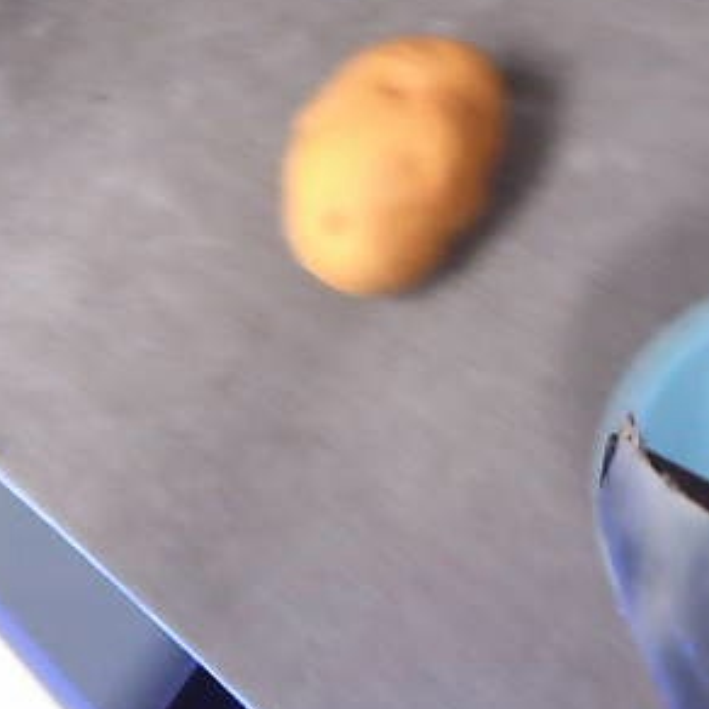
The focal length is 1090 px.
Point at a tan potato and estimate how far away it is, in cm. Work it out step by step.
Position in the image: (394, 146)
Edges: (354, 291), (426, 36)
Size in the image = sqrt((426 - 354)^2 + (291 - 36)^2) = 265 px
True size: about 9.0 cm
Distance from the camera = focal length * true size / size in the image = 1090 * 9.0 / 265 = 37.0 cm
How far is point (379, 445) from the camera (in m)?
0.377
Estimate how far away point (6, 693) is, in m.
0.403
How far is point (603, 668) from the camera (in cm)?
32.2
